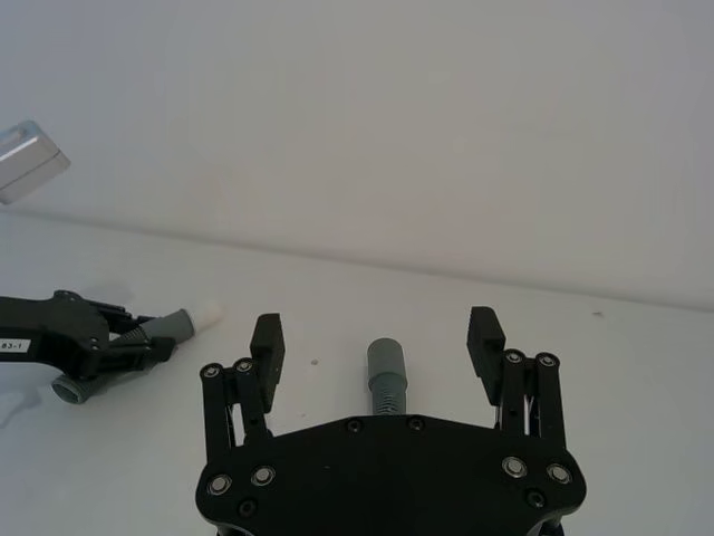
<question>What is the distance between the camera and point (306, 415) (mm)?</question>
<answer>310 millimeters</answer>
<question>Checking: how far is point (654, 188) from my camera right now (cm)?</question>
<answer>37.6 centimeters</answer>
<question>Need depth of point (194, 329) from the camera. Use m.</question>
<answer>0.376 meters</answer>
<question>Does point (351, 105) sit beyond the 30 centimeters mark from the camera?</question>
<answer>yes</answer>
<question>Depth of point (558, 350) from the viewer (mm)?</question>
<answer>373 millimeters</answer>
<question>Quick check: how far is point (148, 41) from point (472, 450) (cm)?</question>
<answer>47.1 centimeters</answer>
